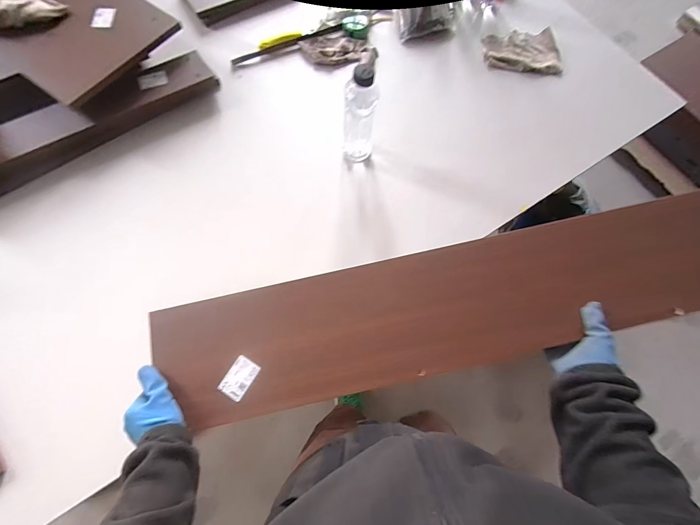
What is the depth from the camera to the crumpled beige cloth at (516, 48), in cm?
90.6
